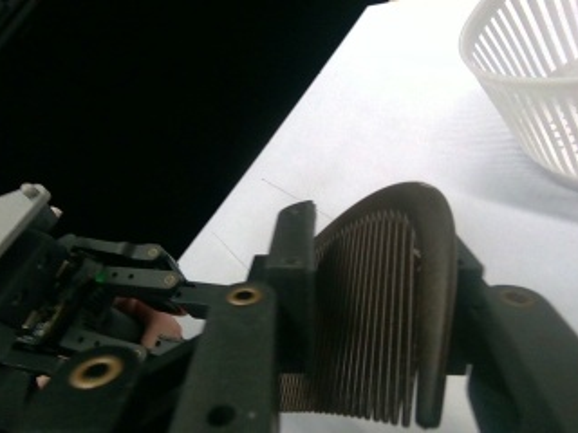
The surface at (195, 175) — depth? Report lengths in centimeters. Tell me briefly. Around 117.5 centimetres.
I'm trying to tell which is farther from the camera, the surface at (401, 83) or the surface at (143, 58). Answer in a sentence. The surface at (143, 58) is the more distant one.
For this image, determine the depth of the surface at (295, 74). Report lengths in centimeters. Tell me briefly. Somewhere near 124.8 centimetres.
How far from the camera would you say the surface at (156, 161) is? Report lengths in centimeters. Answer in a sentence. It's roughly 110.8 centimetres from the lens.
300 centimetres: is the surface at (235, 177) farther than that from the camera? Nope
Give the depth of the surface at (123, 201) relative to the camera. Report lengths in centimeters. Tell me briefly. Estimated at 109.2 centimetres.
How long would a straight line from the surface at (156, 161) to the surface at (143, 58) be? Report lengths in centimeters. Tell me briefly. Roughly 26.4 centimetres.
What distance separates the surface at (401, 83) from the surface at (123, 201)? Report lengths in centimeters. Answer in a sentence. It's about 89.1 centimetres.
